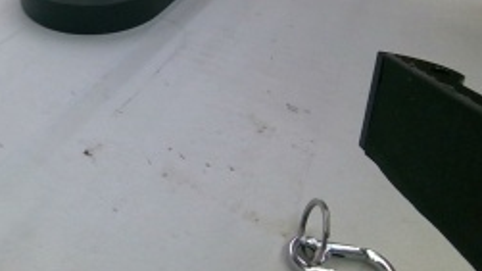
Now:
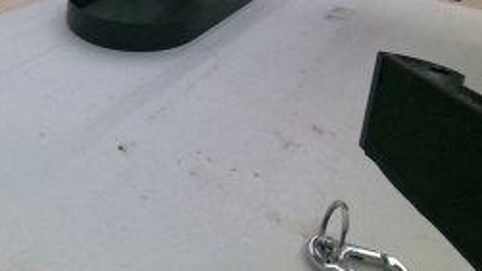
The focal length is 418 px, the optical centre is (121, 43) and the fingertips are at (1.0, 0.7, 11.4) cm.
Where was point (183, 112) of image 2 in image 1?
[151, 102]
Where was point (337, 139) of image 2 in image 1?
[312, 117]
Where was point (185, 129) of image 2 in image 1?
[154, 122]
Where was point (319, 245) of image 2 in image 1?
[300, 246]
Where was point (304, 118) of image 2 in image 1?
[277, 96]
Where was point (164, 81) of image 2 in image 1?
[129, 67]
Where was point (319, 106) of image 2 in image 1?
[293, 81]
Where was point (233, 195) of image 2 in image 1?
[208, 195]
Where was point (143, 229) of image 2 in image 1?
[115, 248]
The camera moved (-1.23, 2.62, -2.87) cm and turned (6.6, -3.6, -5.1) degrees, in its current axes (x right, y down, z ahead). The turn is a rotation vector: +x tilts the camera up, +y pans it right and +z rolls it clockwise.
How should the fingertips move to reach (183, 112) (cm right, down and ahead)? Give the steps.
Same point in image 1: (151, 102)
Lens distortion: small
Without the rotation = (151, 102) rotated by (-6.6, 3.6, 5.1) degrees = (171, 156)
Shift in y = 156 - 112 = 44 px
Pixels from centre = 156 - 43 = 113 px
Depth = (focal length * move down - pixels from centre * move ahead) / shift = (418 * 2.62 - 113 * (-2.87)) / 44 = (1095.16 - (-324.31)) / 44 = 1419.47 / 44 = 32.3 cm
Right of the camera = (x - centre x) * depth / focal length = (183 - 121) * 32.3 / 418 = 4.8 cm
Down from the camera = (y - centre y) * depth / focal length = (112 - 43) * 32.3 / 418 = 5.3 cm
From the fingertips = (right, down, depth) - fingertips = (4.8, 5.3, 32.3) - (1.0, 0.7, 11.4) = (3.8, 4.6, 20.9) cm
If I closed now, would that point be between the fingertips? no
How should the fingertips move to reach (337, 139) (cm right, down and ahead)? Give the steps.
Same point in image 1: (312, 117)
Lens distortion: small
Without the rotation = (312, 117) rotated by (-6.6, 3.6, 5.1) degrees = (341, 190)
Shift in y = 190 - 139 = 51 px
Pixels from centre = 190 - 43 = 147 px
Depth = (focal length * move down - pixels from centre * move ahead) / shift = (418 * 2.62 - 147 * (-2.87)) / 51 = (1095.16 - (-421.89)) / 51 = 1517.05 / 51 = 29.7 cm
Right of the camera = (x - centre x) * depth / focal length = (337 - 121) * 29.7 / 418 = 15.3 cm
Down from the camera = (y - centre y) * depth / focal length = (139 - 43) * 29.7 / 418 = 6.8 cm
From the fingertips = (right, down, depth) - fingertips = (15.3, 6.8, 29.7) - (1.0, 0.7, 11.4) = (14.3, 6.1, 18.3) cm
If I closed now, would that point be between the fingertips? no
